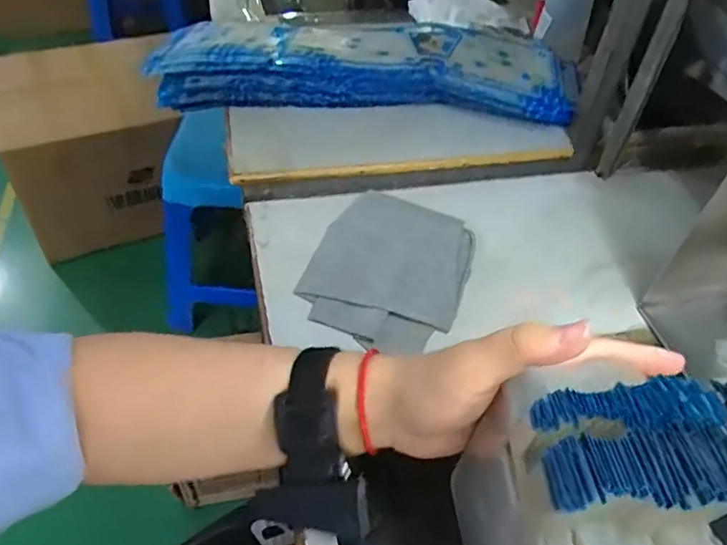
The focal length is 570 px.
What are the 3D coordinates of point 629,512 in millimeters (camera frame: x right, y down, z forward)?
(108, 98, 231)

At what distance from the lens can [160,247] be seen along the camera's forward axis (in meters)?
1.638

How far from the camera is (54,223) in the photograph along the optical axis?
1.440 m

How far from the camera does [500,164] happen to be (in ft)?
2.070

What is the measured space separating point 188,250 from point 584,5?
1.256m

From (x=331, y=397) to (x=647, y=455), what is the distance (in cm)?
15.8

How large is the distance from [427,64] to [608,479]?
551 mm

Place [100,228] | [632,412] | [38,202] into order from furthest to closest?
[100,228] > [38,202] > [632,412]

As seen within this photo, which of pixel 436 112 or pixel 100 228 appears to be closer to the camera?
pixel 436 112

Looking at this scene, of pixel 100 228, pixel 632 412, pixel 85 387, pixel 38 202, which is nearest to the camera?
pixel 632 412

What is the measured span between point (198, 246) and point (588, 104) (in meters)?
1.254

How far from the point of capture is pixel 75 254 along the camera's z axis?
1535 mm

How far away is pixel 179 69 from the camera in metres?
0.632

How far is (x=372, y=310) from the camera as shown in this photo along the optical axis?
1.500ft

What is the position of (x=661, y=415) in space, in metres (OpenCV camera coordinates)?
(0.129, 0.062, 0.245)

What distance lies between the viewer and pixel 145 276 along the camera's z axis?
1.726 m

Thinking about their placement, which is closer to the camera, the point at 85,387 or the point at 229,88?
the point at 85,387

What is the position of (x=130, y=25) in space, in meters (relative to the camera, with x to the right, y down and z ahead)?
(-0.772, -0.821, 1.883)

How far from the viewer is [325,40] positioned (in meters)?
0.683

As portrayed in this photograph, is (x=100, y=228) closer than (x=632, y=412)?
No

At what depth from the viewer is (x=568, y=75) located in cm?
69.2

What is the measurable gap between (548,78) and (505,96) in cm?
7.0

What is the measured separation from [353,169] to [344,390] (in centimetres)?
33.3
